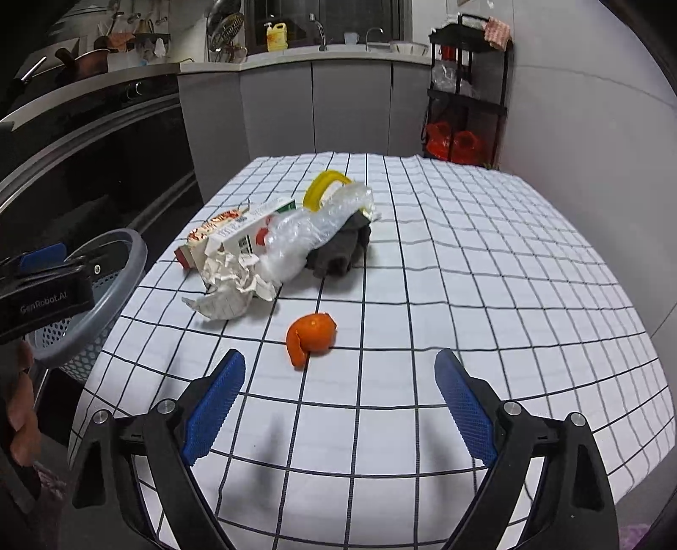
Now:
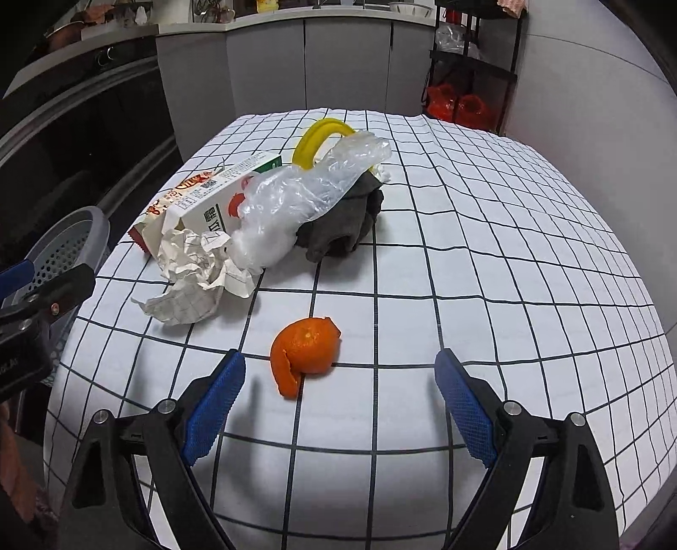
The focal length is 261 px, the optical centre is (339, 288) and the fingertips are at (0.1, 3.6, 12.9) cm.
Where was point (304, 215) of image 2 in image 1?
[312, 244]
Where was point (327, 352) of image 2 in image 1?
[326, 337]
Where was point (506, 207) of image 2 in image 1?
[480, 234]
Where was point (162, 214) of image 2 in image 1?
[204, 239]
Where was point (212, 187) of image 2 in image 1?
[244, 222]
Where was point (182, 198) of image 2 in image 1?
[220, 229]
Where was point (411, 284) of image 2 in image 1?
[391, 294]
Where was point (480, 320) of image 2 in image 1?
[444, 320]
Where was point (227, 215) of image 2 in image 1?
[255, 243]
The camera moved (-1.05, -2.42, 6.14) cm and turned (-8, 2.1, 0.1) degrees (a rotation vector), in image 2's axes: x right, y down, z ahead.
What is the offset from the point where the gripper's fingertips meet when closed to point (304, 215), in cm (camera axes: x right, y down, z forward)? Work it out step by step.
Match in image 1: (312, 244)
Lens distortion: too large to triangulate
Depth by eye ≈ 13.9 cm
Right of the camera ≈ -2.0 cm
Down from the camera ≈ -4.0 cm
Offset = (right, down, depth) - fingertips = (-2.0, -4.0, 13.9) - (0.1, 3.6, 12.9) = (-2.1, -7.6, 1.0) cm
Between the fingers? no
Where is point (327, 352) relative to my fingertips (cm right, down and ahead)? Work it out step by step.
Match in image 1: (326, 337)
Lens distortion: small
Without the rotation = (326, 337) rotated by (8, -2.1, -0.1) degrees = (317, 300)
Disparity in y = 300 - 352 = -52 px
Pixels from centre = 300 - 288 = 12 px
Depth = (focal length · move down - pixels from centre · move ahead) / disparity = (261 · (-2.42) - 12 · 6.14) / (-52) = (-631.62 - 73.68) / (-52) = -705.3 / (-52) = 13.6 cm
Right of the camera = (x - centre x) · depth / focal length = (327 - 339) · 13.6 / 261 = -0.6 cm
Down from the camera = (y - centre y) · depth / focal length = (352 - 288) · 13.6 / 261 = 3.3 cm
Offset = (right, down, depth) - fingertips = (-0.6, 3.3, 13.6) - (0.1, 3.6, 12.9) = (-0.7, -0.3, 0.7) cm
Between the fingers? maybe
